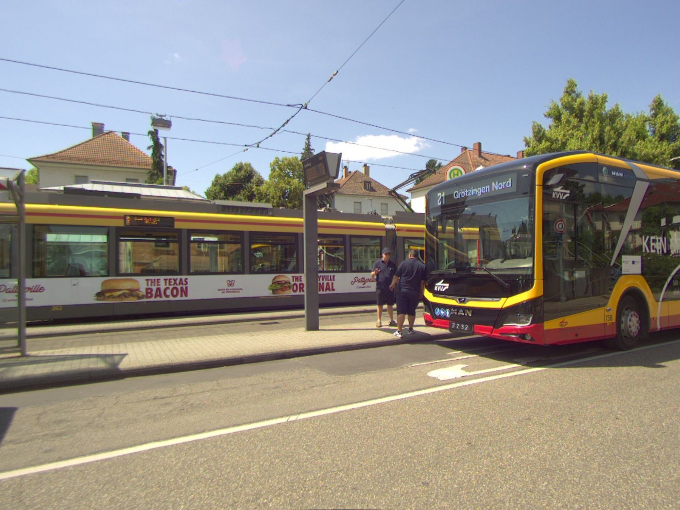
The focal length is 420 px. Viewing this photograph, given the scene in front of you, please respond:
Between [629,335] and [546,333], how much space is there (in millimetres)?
2441

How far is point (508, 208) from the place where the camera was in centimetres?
639

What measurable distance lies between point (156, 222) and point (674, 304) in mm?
12193

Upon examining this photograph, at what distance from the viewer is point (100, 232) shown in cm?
1302

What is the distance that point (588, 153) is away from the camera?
22.0 ft

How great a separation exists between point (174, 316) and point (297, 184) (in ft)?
125

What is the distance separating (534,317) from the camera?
6.01 meters

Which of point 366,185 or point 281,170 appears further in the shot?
point 366,185

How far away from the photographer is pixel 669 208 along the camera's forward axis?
27.6ft

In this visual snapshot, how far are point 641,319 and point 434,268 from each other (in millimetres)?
3806

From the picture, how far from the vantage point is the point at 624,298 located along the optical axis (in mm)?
7173

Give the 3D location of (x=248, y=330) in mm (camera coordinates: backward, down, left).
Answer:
(-9474, 1628, 2061)

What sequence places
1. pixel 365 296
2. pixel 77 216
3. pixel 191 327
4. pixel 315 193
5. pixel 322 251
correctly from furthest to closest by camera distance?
pixel 322 251, pixel 365 296, pixel 77 216, pixel 191 327, pixel 315 193

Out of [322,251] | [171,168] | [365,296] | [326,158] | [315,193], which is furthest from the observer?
[171,168]

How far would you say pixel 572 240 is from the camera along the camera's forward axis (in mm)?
6515

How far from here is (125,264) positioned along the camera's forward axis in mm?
11095

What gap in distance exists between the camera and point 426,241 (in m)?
8.29

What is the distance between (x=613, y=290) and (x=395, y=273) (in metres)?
3.69

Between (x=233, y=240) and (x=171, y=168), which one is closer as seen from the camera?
(x=233, y=240)

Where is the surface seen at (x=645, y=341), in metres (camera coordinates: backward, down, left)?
(-7.63, 1.53, -5.62)

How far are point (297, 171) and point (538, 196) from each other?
151 feet

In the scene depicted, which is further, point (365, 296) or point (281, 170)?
point (281, 170)

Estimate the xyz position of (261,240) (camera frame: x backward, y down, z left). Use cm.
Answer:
(-1309, -43, 246)
